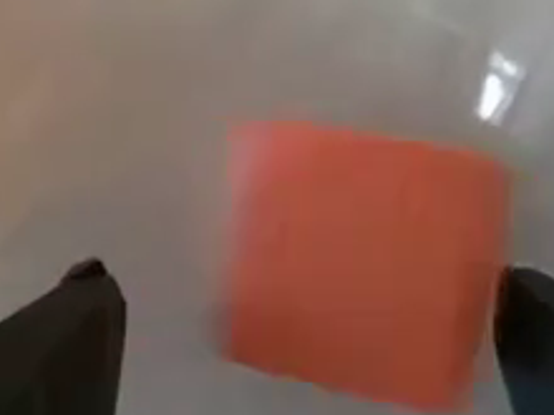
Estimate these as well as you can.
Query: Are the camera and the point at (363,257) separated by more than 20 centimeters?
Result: no
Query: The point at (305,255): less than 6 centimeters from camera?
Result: no
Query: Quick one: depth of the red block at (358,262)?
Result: Roughly 11.1 centimeters from the viewpoint.
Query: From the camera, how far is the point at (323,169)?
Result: 11.1 centimeters.
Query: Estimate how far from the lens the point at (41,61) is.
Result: It's about 13.8 centimeters away.
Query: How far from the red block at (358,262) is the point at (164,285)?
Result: About 4.3 centimeters.
